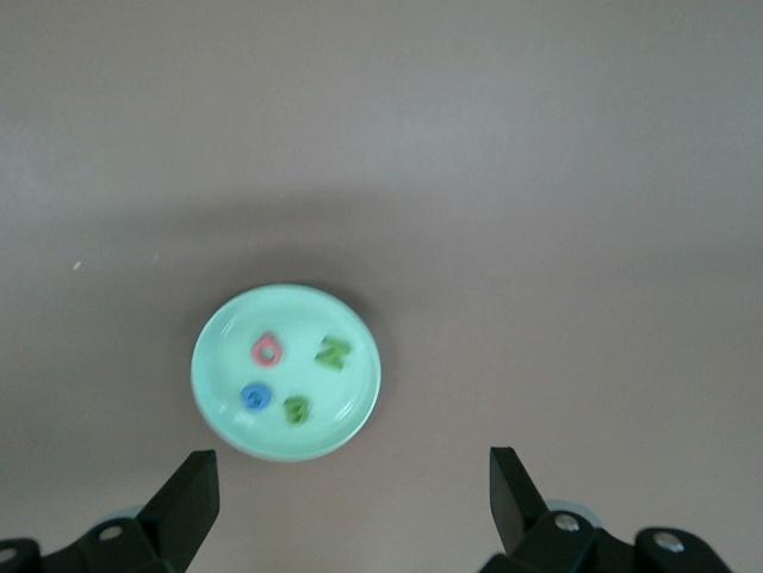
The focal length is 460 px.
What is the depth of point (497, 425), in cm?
54.3
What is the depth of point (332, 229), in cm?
48.2
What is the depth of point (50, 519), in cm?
54.7
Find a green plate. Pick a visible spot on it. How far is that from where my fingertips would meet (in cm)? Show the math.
Where the fingertips would meet: at (353, 456), depth ~ 16.4 cm
Green plate: at (287, 364), depth ~ 51.2 cm
Ahead = object depth - fingertip depth = 51.2 - 16.4 = 34.8 cm
Right of the fingertips ~ -9.6 cm
Down from the fingertips ~ 2.5 cm
Distance = sqrt(ahead**2 + right**2 + down**2) = sqrt(34.8**2 + (-9.6)**2 + 2.5**2) = 36.2 cm
